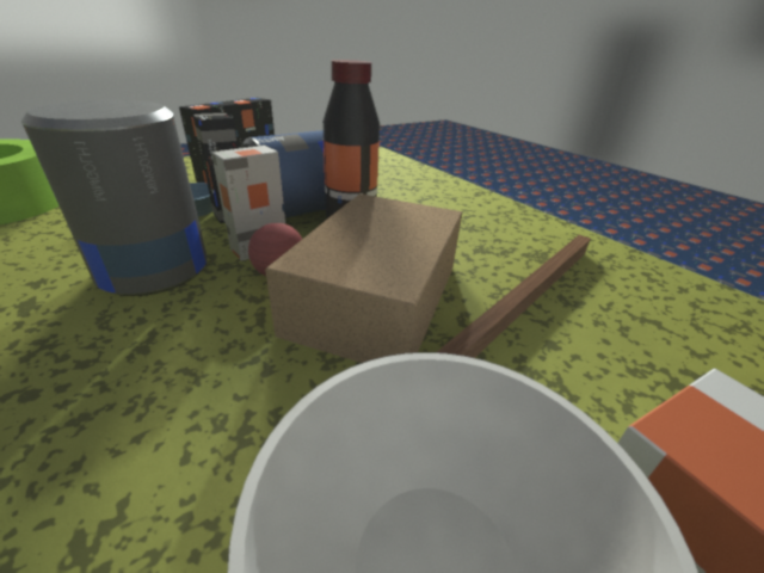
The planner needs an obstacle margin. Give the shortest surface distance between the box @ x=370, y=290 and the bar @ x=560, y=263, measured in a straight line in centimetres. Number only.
0.8
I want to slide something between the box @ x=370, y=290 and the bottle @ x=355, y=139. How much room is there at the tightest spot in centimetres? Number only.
1.3
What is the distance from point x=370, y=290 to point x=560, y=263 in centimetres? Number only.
17.4
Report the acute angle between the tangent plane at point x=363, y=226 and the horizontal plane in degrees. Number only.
0
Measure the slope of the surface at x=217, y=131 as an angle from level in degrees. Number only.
90
